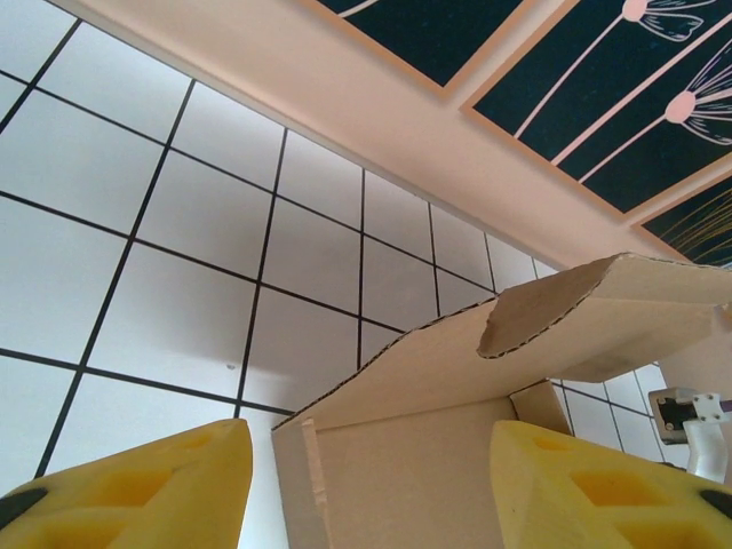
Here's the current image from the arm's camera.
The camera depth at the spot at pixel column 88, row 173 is 329 mm.
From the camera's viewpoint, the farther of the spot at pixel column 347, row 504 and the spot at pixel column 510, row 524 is the spot at pixel column 347, row 504.
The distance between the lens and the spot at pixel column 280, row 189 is 435 mm.
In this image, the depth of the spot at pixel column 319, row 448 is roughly 335 mm.
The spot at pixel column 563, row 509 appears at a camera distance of 62 mm.
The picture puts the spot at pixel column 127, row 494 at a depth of 72 mm.
